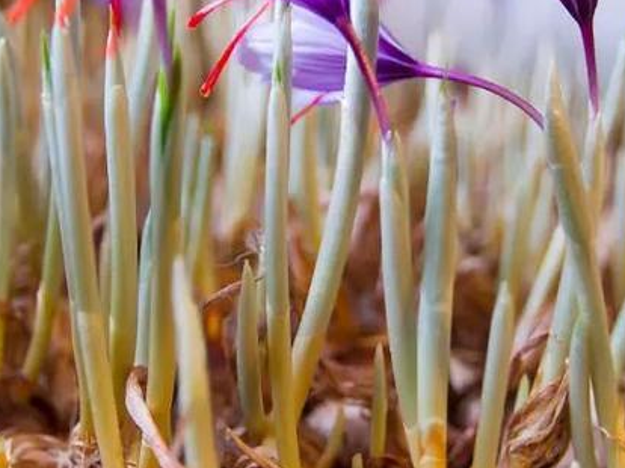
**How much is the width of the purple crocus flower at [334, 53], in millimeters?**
20 mm

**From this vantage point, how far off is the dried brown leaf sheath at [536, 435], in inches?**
16.6 in

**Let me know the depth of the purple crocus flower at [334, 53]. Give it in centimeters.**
43.3 cm

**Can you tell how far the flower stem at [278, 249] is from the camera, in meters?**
0.425 m

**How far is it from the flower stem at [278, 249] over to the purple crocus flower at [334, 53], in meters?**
0.048 m

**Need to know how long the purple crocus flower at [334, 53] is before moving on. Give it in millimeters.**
72 mm

